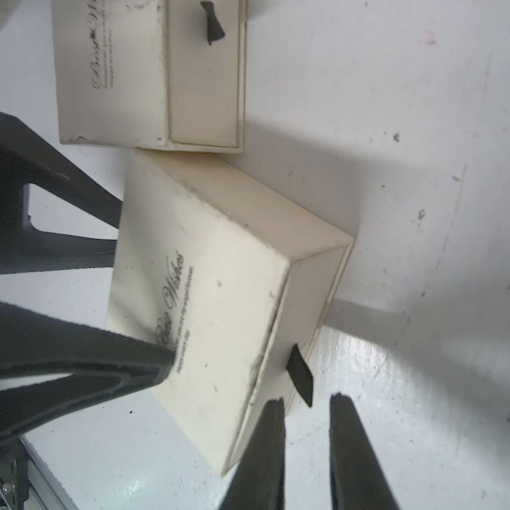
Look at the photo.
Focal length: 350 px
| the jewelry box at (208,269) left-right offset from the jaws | left by 2.4 cm |
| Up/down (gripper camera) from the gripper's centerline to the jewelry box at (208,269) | up |
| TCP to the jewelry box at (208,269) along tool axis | 2.3 cm |
